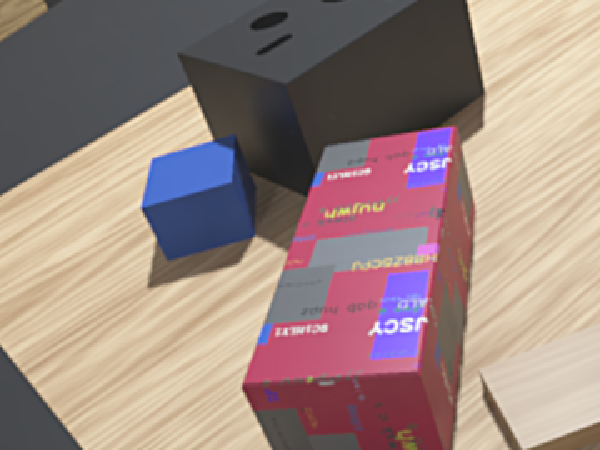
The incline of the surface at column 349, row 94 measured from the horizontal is 90 deg.
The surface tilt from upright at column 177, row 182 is 90 deg.
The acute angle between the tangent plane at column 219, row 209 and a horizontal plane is 90 deg.
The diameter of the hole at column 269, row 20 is 0.7 inches.
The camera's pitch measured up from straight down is 58 deg.
